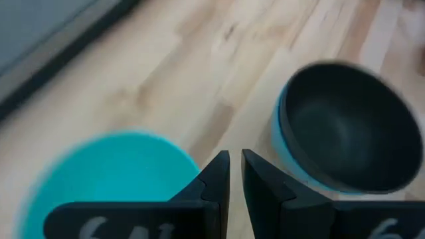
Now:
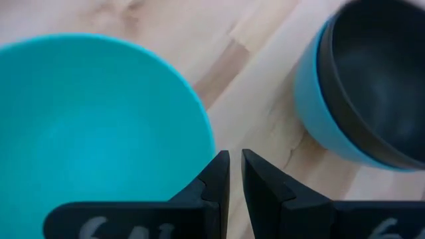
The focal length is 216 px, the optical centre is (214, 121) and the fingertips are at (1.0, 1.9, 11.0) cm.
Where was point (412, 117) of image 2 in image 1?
[366, 149]
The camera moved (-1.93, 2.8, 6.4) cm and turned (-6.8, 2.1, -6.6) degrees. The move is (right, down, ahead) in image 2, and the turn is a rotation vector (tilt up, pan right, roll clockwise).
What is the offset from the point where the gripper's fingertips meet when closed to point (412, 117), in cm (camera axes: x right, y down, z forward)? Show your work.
In image 1: (366, 149)
Lens distortion: small
Without the rotation = (366, 149) rotated by (6.8, -2.1, 6.6) degrees = (350, 139)
Disparity in x = 350 − 412 = -62 px
Pixels from centre = 350 − 214 = 136 px
Depth = (focal length × move right − pixels from centre × move ahead) / disparity = (216 × (-1.93) − 136 × 6.4) / (-62) = (-416.88 − 870.4) / (-62) = -1287.28 / (-62) = 20.8 cm
Right of the camera ≈ 19.3 cm
Down from the camera ≈ -0.5 cm
Offset = (right, down, depth) − fingertips = (19.3, -0.5, 20.8) − (1.0, 1.9, 11.0) = (18.3, -2.4, 9.8) cm
Would closing now pinch that exact spot? no
